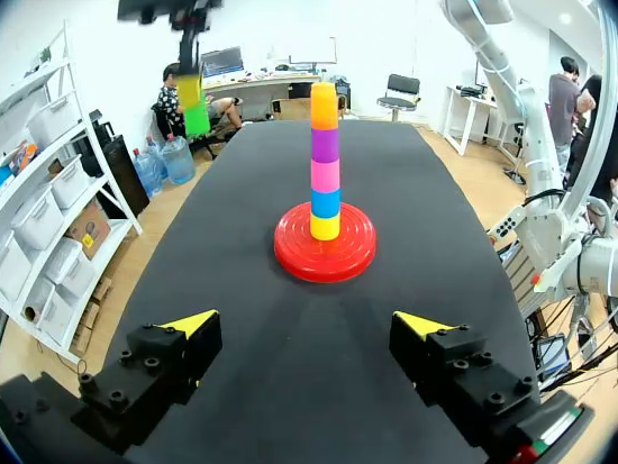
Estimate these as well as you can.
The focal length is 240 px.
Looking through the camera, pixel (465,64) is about 1.82 metres away.
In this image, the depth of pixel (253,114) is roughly 2.47 metres.
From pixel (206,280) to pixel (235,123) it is 2.19 metres.
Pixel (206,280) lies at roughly 0.35 metres from the camera.
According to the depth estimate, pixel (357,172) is 0.57 metres from the camera.
